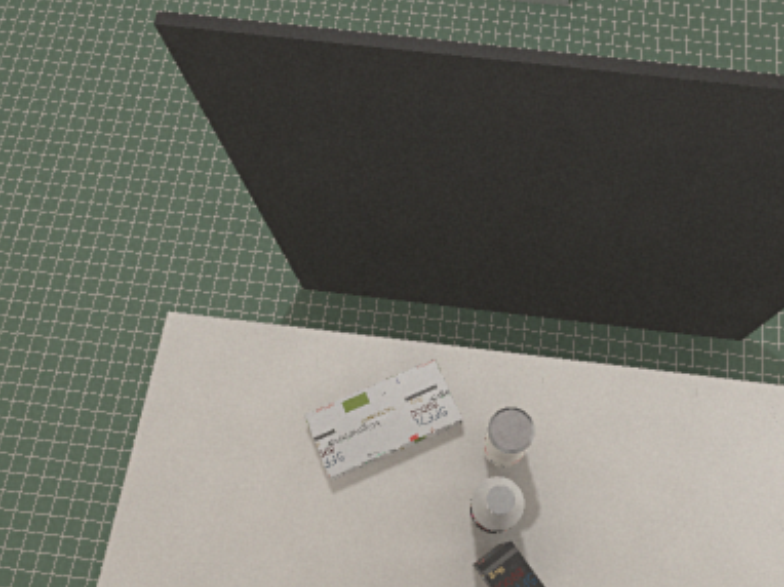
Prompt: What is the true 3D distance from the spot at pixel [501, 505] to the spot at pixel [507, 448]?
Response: 7.3cm.

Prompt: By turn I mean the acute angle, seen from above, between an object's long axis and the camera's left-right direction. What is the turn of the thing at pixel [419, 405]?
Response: 23°.

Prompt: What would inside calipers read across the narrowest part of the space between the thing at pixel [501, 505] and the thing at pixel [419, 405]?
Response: 8.7cm.

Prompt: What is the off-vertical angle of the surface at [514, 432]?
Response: 90°.

